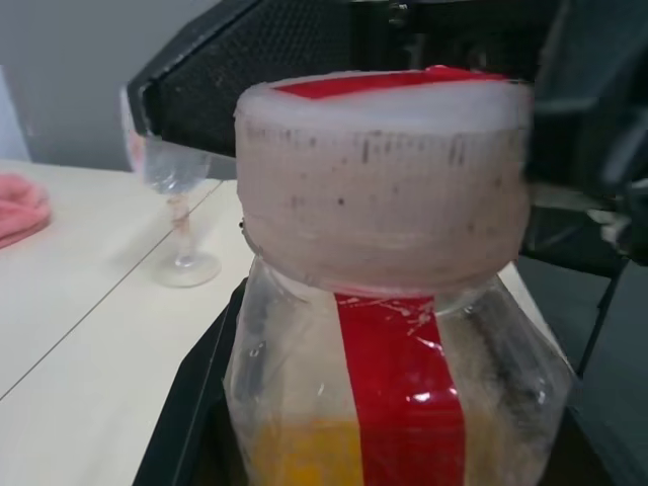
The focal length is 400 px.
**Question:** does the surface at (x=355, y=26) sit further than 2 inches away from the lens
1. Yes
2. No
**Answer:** 1

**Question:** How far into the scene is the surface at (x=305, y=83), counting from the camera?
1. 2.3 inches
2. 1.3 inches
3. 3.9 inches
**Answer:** 1

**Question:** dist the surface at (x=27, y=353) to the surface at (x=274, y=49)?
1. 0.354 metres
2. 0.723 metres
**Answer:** 1

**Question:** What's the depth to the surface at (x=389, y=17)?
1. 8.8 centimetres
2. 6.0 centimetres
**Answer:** 1

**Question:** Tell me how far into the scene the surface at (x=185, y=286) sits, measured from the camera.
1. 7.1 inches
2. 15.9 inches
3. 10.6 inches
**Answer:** 2

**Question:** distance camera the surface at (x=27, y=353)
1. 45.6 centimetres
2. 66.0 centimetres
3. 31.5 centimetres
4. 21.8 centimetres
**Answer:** 3

